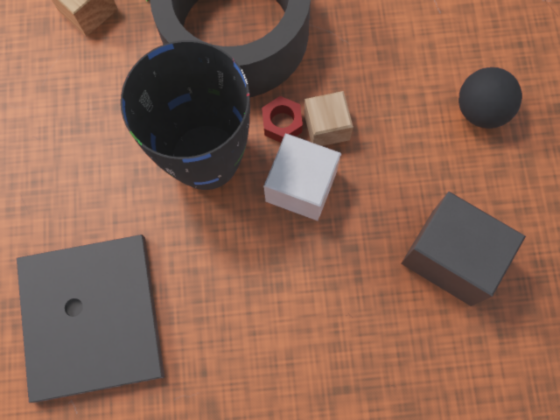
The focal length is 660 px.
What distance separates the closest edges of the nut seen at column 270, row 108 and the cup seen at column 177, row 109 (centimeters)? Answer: 1.7 cm
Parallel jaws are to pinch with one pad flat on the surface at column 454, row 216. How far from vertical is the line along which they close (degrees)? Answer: 0°
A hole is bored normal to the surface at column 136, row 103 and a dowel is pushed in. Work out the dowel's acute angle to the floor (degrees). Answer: 4°
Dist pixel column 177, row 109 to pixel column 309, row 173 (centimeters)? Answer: 9.5 cm
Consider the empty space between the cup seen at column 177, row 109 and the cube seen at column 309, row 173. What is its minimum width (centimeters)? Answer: 1.9 cm
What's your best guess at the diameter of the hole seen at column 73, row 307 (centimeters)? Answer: 1.1 cm
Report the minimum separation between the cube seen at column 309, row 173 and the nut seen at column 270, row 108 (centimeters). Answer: 0.6 cm
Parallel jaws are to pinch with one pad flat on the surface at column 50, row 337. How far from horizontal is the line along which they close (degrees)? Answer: 90°
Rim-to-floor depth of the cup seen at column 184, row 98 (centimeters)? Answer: 9.2 cm
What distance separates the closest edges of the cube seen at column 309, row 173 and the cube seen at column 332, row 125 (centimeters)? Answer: 0.9 cm
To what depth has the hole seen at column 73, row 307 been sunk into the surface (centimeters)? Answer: 0.4 cm
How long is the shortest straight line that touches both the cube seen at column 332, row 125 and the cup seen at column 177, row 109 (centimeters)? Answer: 4.4 cm
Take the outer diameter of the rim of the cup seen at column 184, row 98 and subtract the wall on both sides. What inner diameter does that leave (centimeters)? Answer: 6.7 cm
